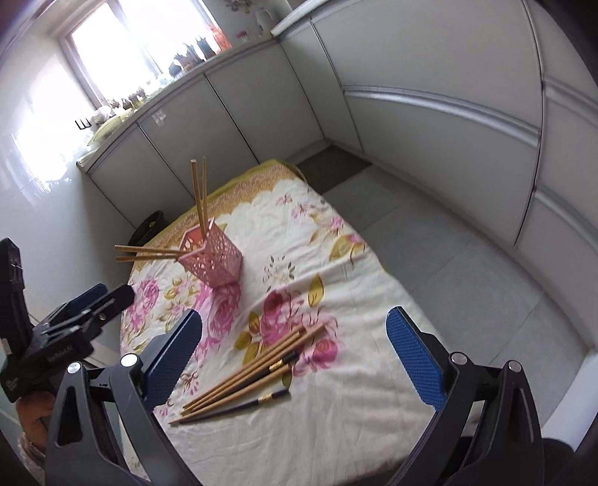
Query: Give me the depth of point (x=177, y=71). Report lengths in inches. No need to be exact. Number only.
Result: 43
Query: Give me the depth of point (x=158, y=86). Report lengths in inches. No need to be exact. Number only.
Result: 44
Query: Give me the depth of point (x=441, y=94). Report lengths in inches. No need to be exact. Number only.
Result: 14
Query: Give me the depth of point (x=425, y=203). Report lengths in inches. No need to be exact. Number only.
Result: 29
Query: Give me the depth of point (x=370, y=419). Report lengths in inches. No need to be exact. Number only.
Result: 7
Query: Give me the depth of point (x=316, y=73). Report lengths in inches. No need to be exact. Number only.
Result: 31
